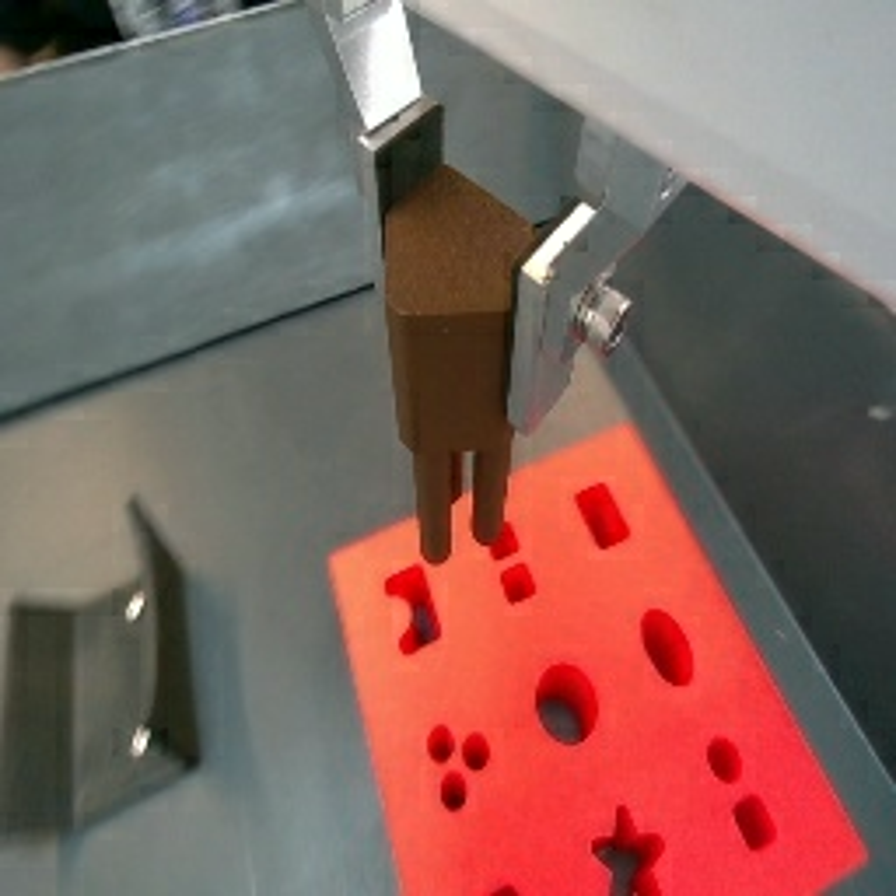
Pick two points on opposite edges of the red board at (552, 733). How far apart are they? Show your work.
Actual span ≈ 22.6 cm
Edges: (386, 807), (750, 645)
Apparent span = √((750 − 386)² + (807 − 645)²) = 398 px
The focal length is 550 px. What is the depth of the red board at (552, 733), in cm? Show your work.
Depth = focal length × actual span / apparent span = 550 × 22.6 / 398 = 31.2 cm
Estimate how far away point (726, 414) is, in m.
0.408
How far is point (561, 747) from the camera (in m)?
0.304
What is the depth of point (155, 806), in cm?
34.3
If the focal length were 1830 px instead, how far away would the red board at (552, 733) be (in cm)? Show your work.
Depth = focal length × actual span / apparent span = 1830 × 22.6 / 398 = 103.9 cm
